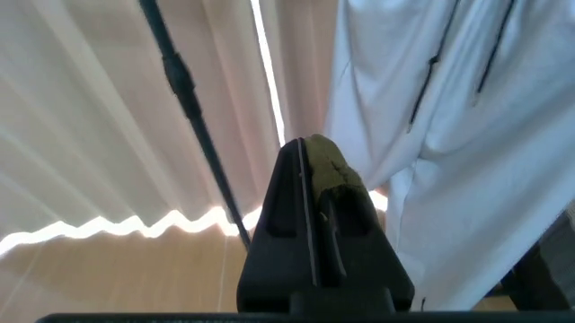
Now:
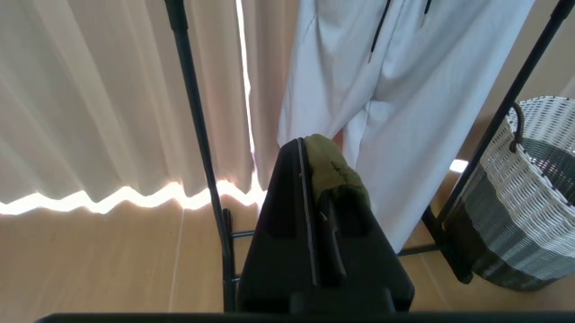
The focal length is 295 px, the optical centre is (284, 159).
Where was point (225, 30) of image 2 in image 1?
[255, 70]
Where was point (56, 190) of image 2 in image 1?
[114, 215]
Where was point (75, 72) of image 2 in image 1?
[118, 118]
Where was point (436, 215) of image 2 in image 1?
hidden
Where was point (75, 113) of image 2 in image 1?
[122, 152]
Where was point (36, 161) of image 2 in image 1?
[95, 193]
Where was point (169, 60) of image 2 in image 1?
[201, 104]
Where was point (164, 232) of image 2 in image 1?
[209, 259]
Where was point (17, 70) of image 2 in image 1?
[71, 122]
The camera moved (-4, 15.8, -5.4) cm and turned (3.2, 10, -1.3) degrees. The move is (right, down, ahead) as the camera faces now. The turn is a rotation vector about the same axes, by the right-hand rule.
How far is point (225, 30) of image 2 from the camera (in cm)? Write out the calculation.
Same point in image 1: (255, 70)
Lens distortion: small
Corrected for the turn = (255, 70) rotated by (-3.2, -10, 1.3) degrees = (204, 84)
Disparity in y = 84 − 30 = 54 px
Pixels from centre = 84 − 159 = -75 px
Depth = (focal length × move down − pixels from centre × move ahead) / disparity = (295 × 15.8 − (-75) × (-5.4)) / 54 = (4661 − 405) / 54 = 4256 / 54 = 78.8 cm
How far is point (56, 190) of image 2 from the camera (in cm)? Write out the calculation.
Same point in image 1: (114, 215)
Lens distortion: small
Corrected for the turn = (114, 215) rotated by (-3.2, -10, 1.3) degrees = (32, 236)
Disparity in y = 236 − 190 = 46 px
Pixels from centre = 236 − 159 = 77 px
Depth = (focal length × move down − pixels from centre × move ahead) / disparity = (295 × 15.8 − 77 × (-5.4)) / 46 = (4661 − (-415.8)) / 46 = 5076.8 / 46 = 110.4 cm
